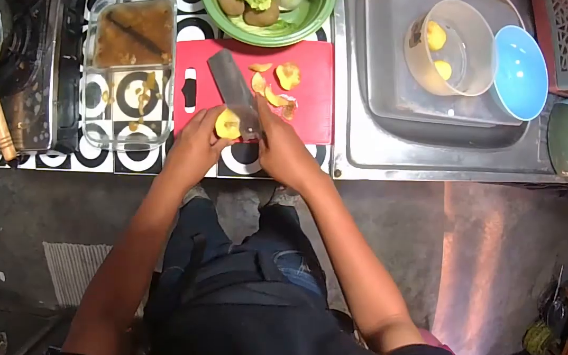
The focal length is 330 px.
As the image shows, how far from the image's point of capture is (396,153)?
0.586m

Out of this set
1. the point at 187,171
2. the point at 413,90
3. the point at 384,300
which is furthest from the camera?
the point at 413,90

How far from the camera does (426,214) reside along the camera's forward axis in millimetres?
1491

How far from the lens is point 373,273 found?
15.95 inches

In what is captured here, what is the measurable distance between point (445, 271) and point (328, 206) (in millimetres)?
1487

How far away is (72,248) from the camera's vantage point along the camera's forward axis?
1.367m

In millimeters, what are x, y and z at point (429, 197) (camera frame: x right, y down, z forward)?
(709, 97, 1468)

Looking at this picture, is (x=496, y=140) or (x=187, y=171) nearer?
(x=187, y=171)

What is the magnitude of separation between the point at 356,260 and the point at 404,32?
39.5cm

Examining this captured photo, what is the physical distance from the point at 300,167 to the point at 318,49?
23.9 cm

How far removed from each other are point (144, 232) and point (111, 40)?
1.205ft

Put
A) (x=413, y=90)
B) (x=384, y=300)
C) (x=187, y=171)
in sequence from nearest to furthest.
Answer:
(x=384, y=300) → (x=187, y=171) → (x=413, y=90)

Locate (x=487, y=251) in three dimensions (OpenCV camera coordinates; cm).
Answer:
(120.0, 42.8, 159.3)

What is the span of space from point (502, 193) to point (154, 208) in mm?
1807

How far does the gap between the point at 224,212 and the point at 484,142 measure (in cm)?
106.2

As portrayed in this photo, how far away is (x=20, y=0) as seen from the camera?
0.377m

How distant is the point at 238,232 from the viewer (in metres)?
1.416

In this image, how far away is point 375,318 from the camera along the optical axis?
40.0 cm

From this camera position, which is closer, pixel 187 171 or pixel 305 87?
pixel 187 171

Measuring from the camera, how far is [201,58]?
529mm

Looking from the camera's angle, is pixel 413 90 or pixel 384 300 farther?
pixel 413 90

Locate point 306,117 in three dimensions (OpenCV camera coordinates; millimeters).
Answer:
(41, -104, 563)

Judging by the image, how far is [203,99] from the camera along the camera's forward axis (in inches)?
21.27
